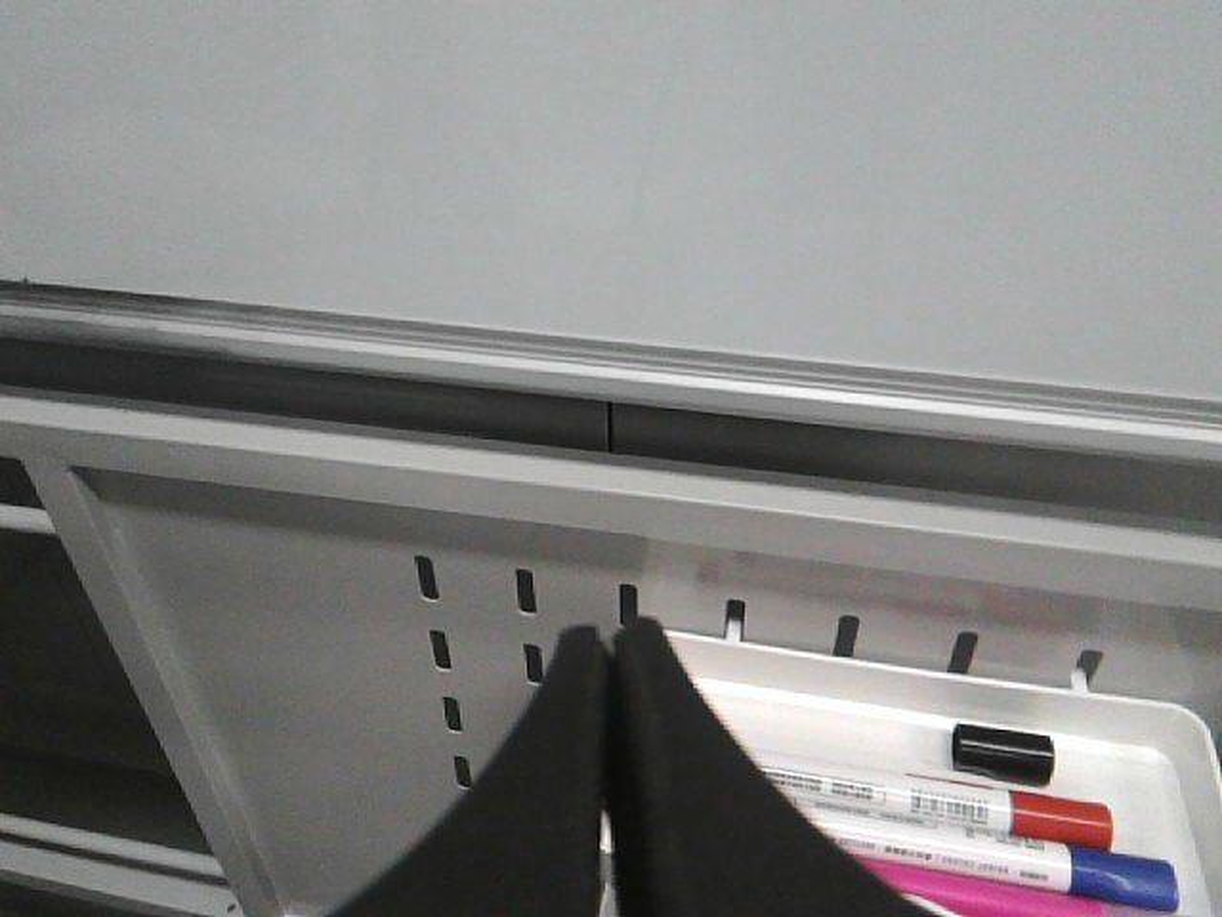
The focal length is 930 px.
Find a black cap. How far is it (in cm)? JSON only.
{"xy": [1005, 751], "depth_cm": 32.4}
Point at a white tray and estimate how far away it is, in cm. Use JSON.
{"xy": [1146, 736], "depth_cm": 32.3}
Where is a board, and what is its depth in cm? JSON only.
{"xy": [671, 172], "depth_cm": 24.1}
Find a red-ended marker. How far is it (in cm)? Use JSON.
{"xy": [955, 801], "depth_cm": 31.1}
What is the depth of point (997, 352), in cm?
25.3
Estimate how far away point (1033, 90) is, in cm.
21.3
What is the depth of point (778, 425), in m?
0.282
